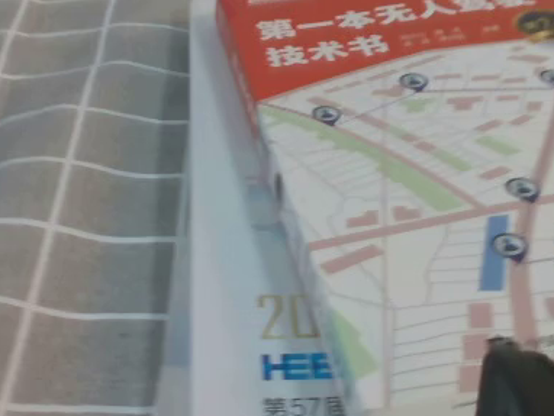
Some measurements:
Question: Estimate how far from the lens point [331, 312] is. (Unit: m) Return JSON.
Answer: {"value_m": 0.254}

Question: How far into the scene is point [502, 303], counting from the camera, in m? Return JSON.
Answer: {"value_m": 0.257}

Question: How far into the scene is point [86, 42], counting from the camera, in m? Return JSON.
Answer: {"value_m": 0.436}

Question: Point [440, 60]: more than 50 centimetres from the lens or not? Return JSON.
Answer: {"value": false}

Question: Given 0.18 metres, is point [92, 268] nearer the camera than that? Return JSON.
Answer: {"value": false}

